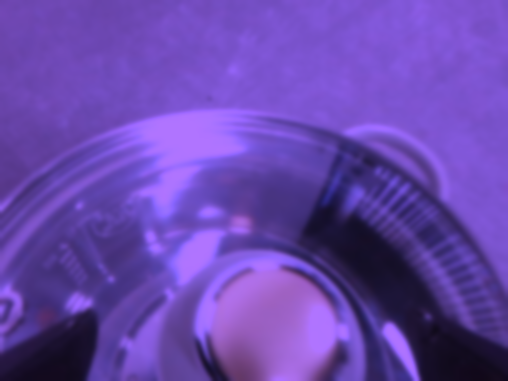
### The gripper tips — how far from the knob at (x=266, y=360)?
12 millimetres

